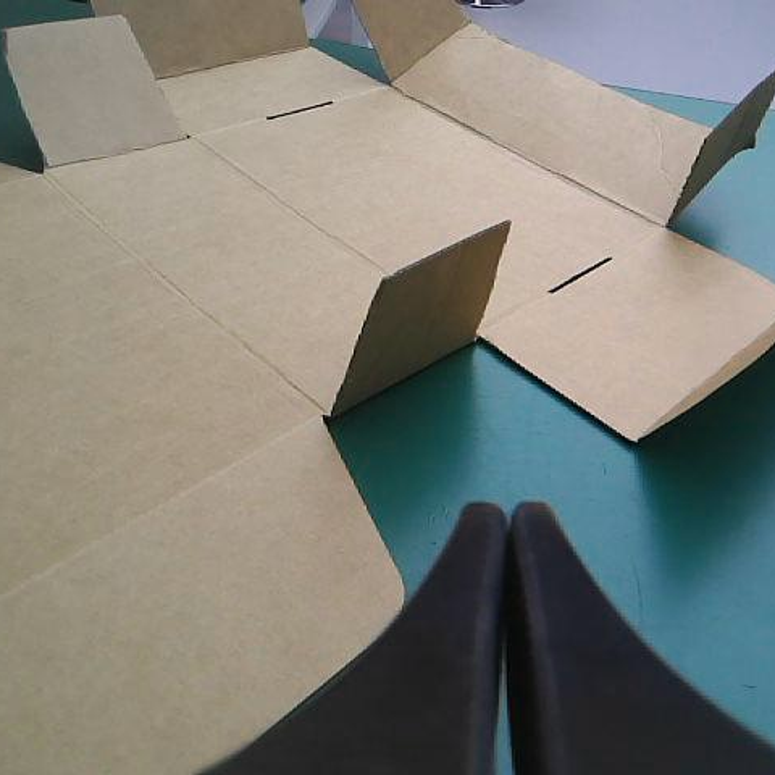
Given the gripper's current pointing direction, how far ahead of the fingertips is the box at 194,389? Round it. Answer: Roughly 22 cm.
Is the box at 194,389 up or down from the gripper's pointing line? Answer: Down.
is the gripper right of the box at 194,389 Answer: Yes.
